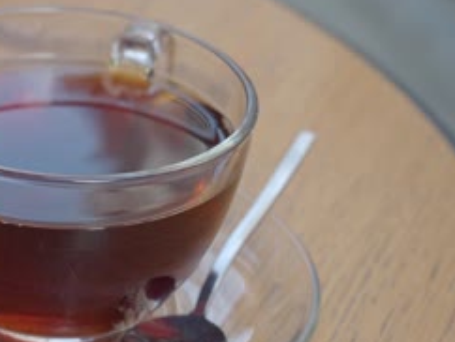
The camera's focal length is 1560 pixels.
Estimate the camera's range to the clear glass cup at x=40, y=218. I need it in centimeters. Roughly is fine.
Roughly 35 cm.
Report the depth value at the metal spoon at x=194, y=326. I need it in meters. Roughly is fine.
Roughly 0.39 m.
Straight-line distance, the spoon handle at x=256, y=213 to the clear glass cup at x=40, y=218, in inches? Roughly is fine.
Roughly 4 in.
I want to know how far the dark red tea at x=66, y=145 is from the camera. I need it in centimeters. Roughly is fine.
Roughly 39 cm.
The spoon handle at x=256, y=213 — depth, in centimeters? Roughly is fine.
Roughly 43 cm.
